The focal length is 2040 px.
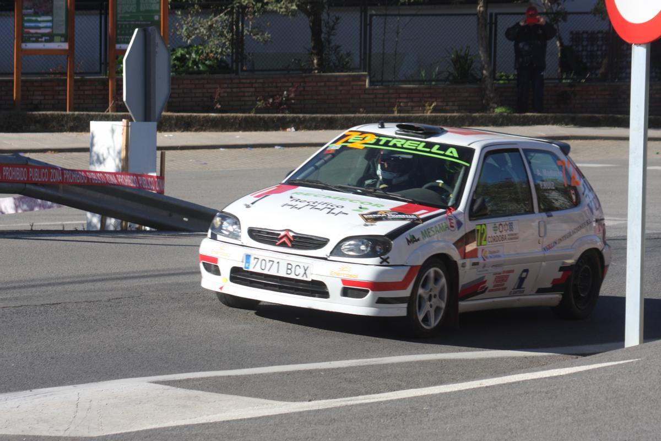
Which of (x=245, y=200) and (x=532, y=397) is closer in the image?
(x=532, y=397)

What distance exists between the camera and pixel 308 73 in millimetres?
50437

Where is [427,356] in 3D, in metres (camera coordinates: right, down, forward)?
(0.65, 0.90, 13.55)

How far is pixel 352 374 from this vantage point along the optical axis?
1234cm

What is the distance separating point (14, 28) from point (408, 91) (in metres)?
9.92

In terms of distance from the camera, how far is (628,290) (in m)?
13.0

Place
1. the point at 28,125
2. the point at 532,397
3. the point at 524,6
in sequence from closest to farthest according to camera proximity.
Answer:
1. the point at 532,397
2. the point at 28,125
3. the point at 524,6

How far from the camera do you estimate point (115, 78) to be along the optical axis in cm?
4603

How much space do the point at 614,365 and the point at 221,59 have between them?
3895 cm

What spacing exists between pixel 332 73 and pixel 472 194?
35.5m

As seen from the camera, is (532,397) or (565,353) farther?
(565,353)

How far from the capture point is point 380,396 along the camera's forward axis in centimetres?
1087

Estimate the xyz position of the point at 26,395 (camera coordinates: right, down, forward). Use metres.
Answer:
(-1.60, 0.92, 10.71)

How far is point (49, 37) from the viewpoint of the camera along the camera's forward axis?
44375mm

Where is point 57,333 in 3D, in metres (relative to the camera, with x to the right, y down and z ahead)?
(-1.83, 0.76, 13.73)

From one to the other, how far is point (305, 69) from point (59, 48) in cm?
838

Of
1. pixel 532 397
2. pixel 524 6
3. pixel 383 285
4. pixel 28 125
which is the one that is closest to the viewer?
pixel 532 397

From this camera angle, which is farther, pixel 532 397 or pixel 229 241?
pixel 229 241

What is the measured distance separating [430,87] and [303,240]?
125 ft

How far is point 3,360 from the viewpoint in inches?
484

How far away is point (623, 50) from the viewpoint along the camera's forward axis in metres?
54.8

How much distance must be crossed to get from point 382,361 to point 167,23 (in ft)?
108

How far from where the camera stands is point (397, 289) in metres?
13.7
